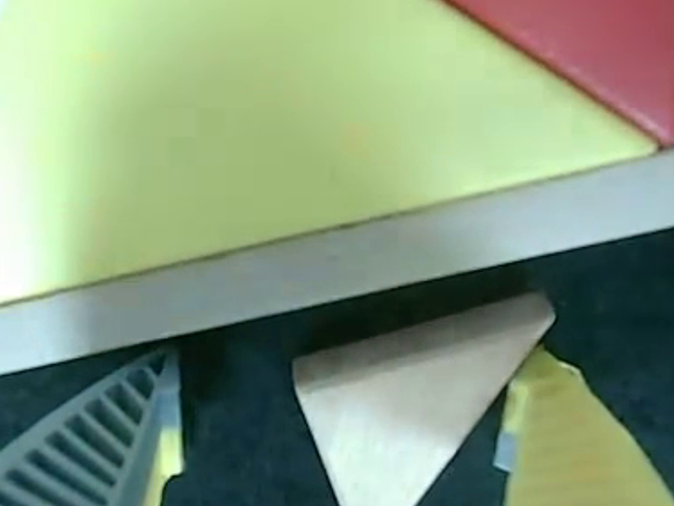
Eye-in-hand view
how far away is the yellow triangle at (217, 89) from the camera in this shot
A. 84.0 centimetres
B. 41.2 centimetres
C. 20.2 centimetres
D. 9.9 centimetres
D
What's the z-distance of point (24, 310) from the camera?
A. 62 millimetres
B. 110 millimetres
B
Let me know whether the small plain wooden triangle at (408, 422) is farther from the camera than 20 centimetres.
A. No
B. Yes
A
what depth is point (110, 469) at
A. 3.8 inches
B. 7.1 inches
A
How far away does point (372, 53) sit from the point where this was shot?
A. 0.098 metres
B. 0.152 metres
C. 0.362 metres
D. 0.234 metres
A
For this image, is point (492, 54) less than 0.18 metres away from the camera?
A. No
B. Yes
B
